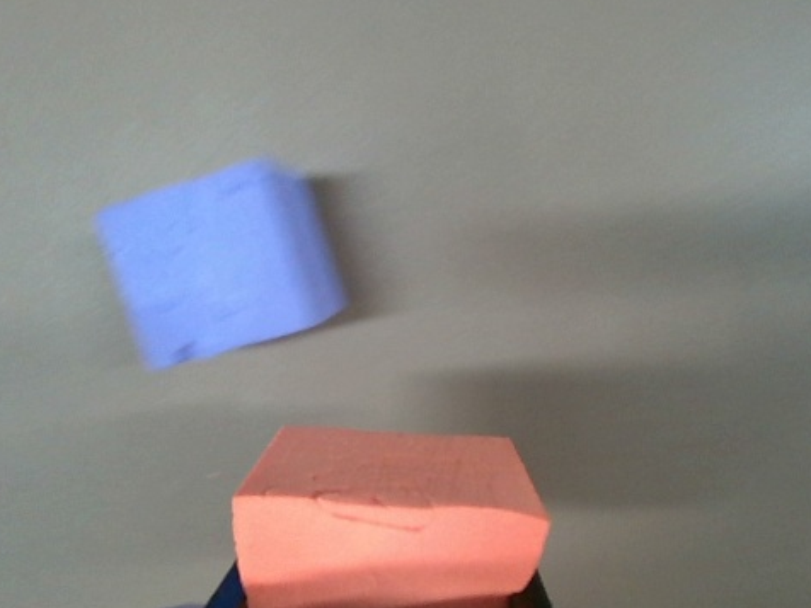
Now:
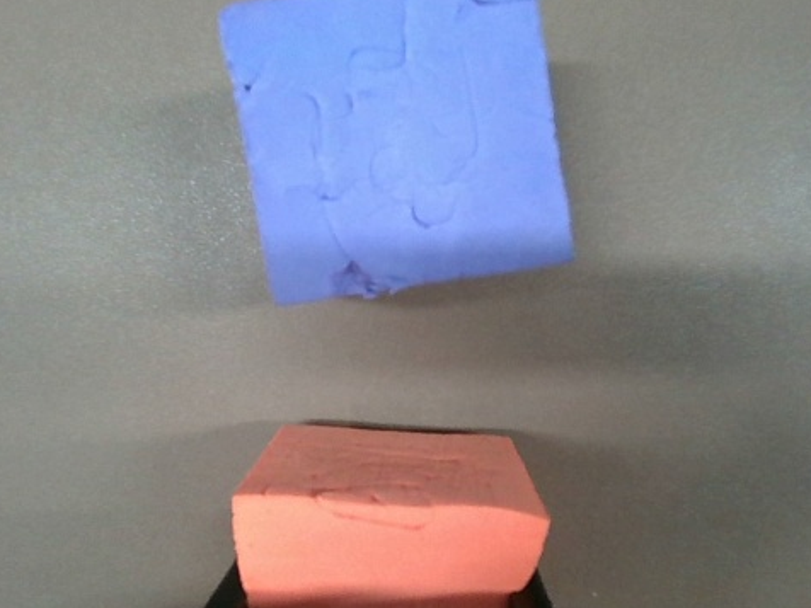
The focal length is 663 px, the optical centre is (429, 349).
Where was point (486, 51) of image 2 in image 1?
[242, 215]
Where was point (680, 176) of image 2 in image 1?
[433, 239]
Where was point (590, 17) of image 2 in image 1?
[357, 144]
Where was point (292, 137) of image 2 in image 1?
[144, 277]
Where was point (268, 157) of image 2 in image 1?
[133, 289]
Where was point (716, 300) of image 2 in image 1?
[471, 319]
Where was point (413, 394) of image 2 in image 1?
[280, 400]
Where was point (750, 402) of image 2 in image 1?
[505, 385]
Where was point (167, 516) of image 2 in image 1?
[140, 492]
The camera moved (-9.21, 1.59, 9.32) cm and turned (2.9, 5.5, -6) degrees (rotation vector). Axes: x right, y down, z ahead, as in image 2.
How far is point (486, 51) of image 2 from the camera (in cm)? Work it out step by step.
Match in image 1: (242, 215)
Lens distortion: small
With the camera's turn undone = (242, 215) rotated by (-2.9, -5.5, 6) degrees = (187, 223)
Parallax in x = 187 - 486 = -299 px
Pixels from centre = 187 - 429 = -242 px
Depth = (focal length * move right - pixels from centre * move ahead) / parallax = (663 * (-9.21) - (-242) * 9.32) / (-299) = (-6106.23 - (-2255.44)) / (-299) = -3850.79 / (-299) = 12.9 cm
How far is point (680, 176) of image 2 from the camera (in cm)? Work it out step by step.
Match in image 1: (433, 239)
Lens distortion: small
With the camera's turn undone = (433, 239) rotated by (-2.9, -5.5, 6) degrees = (379, 271)
Parallax in x = 379 - 680 = -301 px
Pixels from centre = 379 - 429 = -50 px
Depth = (focal length * move right - pixels from centre * move ahead) / parallax = (663 * (-9.21) - (-50) * 9.32) / (-301) = (-6106.23 - (-466)) / (-301) = -5640.23 / (-301) = 18.7 cm
